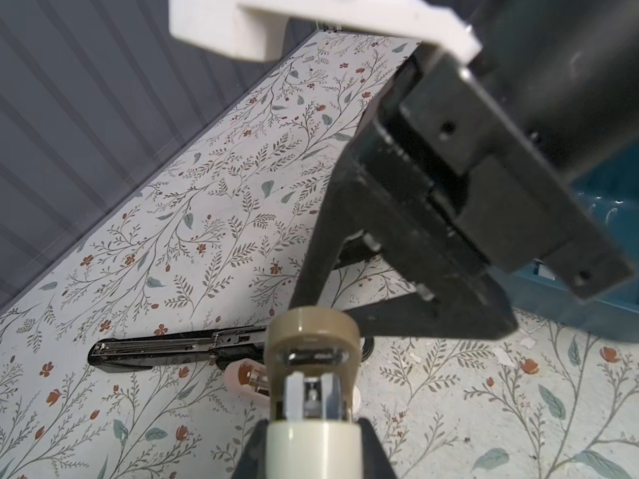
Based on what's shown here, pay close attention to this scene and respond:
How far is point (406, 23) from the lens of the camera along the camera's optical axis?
0.08 metres

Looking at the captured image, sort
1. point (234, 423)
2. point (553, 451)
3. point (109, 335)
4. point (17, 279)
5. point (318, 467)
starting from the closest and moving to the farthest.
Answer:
point (318, 467) → point (553, 451) → point (234, 423) → point (109, 335) → point (17, 279)

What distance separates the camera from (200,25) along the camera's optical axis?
0.10 meters

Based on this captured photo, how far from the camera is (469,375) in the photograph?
270 millimetres

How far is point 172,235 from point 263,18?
1.321 ft

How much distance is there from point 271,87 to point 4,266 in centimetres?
49.9

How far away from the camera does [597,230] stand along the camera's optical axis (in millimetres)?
72

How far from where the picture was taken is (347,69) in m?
0.60

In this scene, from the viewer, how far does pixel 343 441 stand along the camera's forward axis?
0.226ft

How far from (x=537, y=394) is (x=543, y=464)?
0.04 metres

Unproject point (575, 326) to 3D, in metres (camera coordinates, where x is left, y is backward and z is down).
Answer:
(-0.202, -0.266, 0.065)

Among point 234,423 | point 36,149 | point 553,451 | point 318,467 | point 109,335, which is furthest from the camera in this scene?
point 36,149

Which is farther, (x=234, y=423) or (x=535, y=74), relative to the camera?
(x=234, y=423)

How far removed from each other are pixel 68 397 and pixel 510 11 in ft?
1.50

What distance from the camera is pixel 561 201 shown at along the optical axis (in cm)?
7.1

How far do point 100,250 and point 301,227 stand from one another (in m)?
0.30

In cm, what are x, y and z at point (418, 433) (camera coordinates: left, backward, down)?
(-7.6, -25.4, 14.0)

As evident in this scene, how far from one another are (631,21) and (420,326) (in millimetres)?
85

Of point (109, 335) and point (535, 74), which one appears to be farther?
point (109, 335)

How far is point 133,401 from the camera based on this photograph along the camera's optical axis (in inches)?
12.69

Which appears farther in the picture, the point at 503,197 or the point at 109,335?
the point at 109,335

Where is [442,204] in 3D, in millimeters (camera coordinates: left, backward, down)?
(-29, -81, -8)

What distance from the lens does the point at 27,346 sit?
0.40 m
